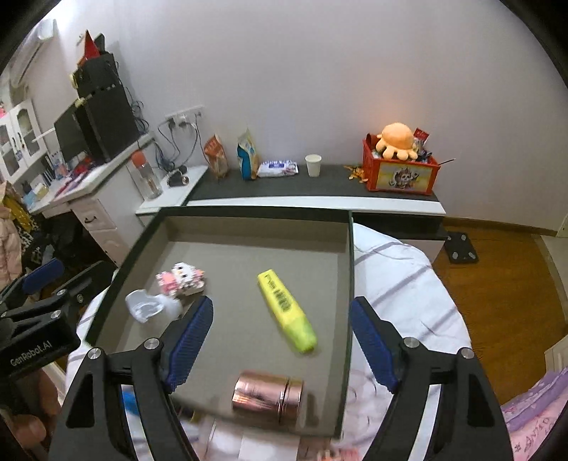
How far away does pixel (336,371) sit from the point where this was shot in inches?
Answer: 7.1 in
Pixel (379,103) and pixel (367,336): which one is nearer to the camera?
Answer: Pixel (367,336)
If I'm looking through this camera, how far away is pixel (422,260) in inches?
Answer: 10.1 in
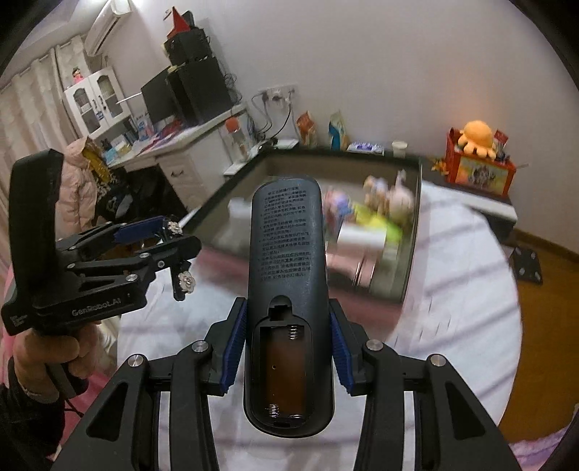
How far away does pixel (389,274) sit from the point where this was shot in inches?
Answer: 8.8 in
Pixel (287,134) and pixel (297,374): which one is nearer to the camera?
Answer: Pixel (297,374)
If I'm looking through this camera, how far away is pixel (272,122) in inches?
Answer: 46.8 in
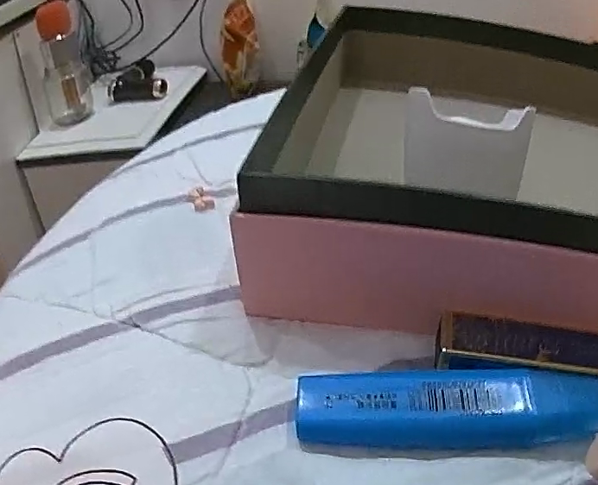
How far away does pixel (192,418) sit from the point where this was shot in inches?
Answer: 6.3 in
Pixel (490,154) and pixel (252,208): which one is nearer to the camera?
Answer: Pixel (252,208)
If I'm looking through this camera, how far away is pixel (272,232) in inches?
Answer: 6.9 in
